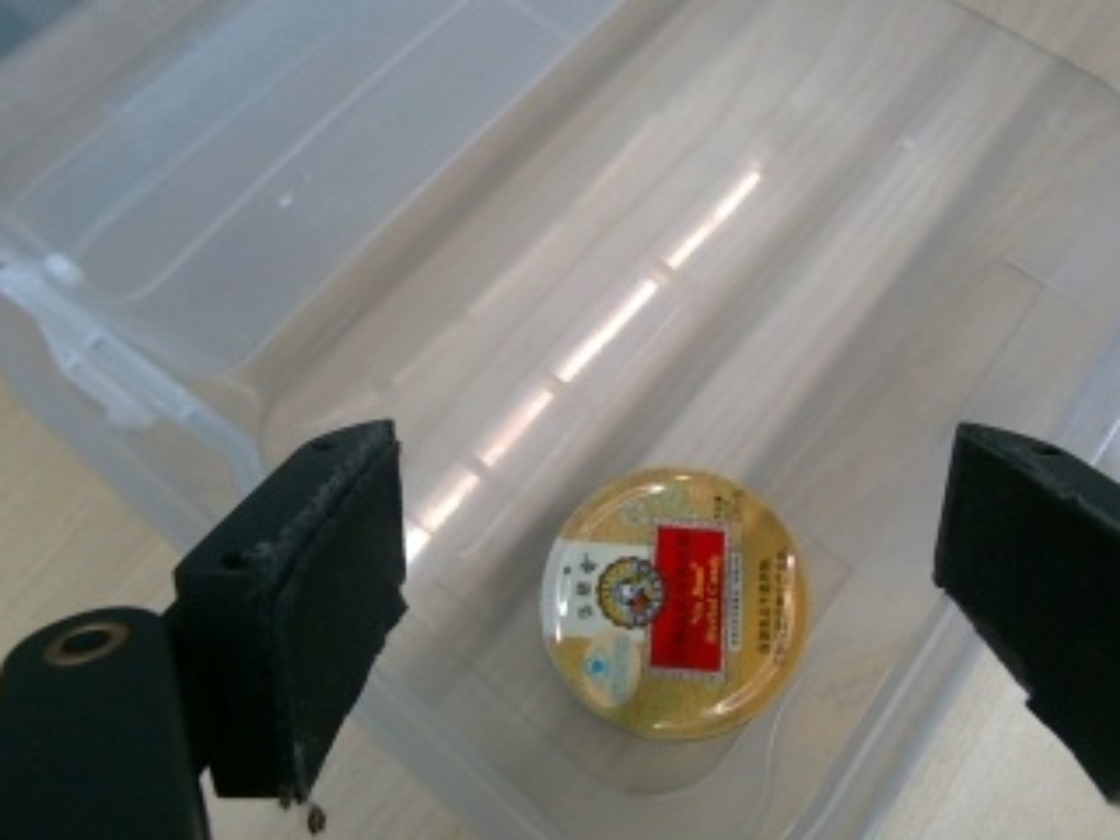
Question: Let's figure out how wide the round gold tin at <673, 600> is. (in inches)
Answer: Close to 2.7 inches.

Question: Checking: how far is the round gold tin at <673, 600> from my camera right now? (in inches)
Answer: 7.7 inches, roughly.

